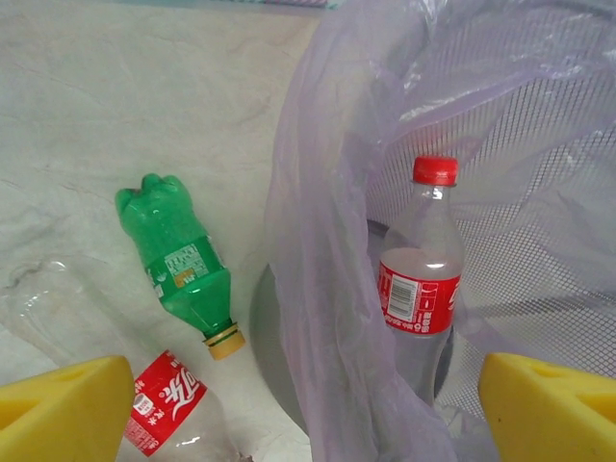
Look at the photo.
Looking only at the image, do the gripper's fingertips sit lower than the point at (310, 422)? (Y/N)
N
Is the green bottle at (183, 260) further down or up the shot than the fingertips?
up
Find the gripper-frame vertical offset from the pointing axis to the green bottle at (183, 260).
down 7.8 cm
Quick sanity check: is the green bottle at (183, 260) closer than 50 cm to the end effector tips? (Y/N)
Y
